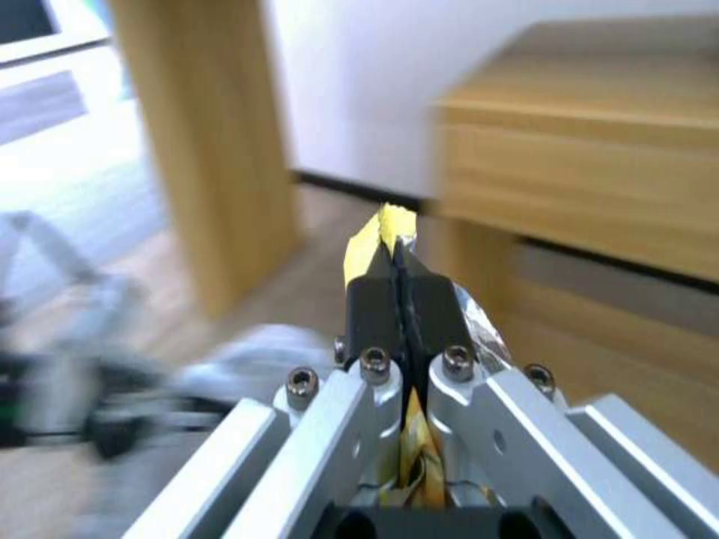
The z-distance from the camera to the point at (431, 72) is 104 cm.
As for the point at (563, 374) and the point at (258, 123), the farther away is the point at (258, 123).
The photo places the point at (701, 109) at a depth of 26 cm.
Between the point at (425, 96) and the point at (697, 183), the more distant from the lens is the point at (425, 96).
